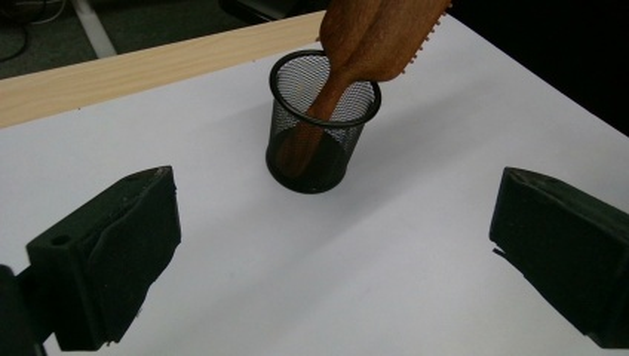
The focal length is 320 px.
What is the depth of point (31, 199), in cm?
25.8
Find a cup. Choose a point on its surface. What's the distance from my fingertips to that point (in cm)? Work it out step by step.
Where the fingertips would meet: at (343, 183), depth ≈ 11.2 cm
Cup: at (313, 143), depth ≈ 25.2 cm
Forward = object depth - fingertip depth = 25.2 - 11.2 = 14.0 cm
Right of the fingertips ≈ -1.0 cm
Down from the fingertips ≈ -2.9 cm
Total distance = sqrt(forward^2 + right^2 + down^2) = sqrt(14.0^2 + (-1.0)^2 + (-2.9)^2) = 14.3 cm
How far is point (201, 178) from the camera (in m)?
0.298
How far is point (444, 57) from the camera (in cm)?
49.1
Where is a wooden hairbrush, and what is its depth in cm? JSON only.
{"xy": [374, 31], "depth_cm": 24.6}
